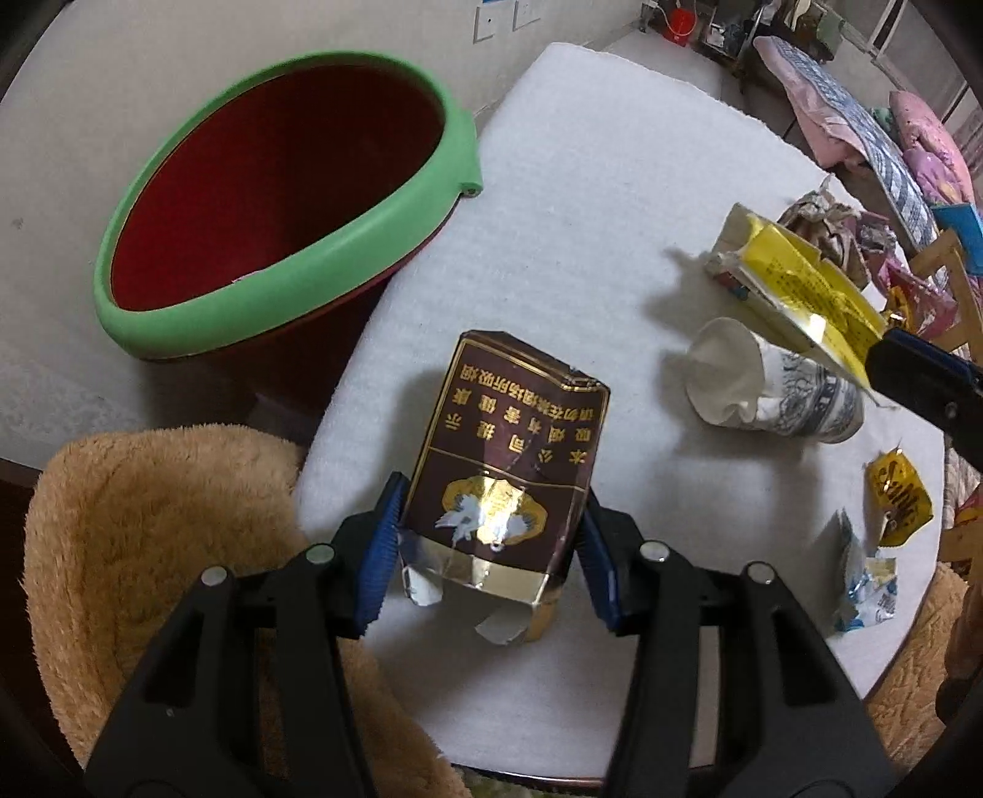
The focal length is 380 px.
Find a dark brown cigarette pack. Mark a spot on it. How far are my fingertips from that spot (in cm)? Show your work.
Where the fingertips would meet: at (489, 485), depth ≈ 13.1 cm
Dark brown cigarette pack: at (499, 486), depth ≈ 10.0 cm
Ahead = object depth − fingertip depth = 10.0 − 13.1 = -3.1 cm
Right of the fingertips ≈ 0.3 cm
Down from the fingertips ≈ -0.8 cm
Total distance = √(ahead² + right² + down²) = √((-3.1)² + 0.3² + (-0.8)²) = 3.2 cm
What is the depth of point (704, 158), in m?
0.210
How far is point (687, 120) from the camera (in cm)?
22.7
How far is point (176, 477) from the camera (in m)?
0.089
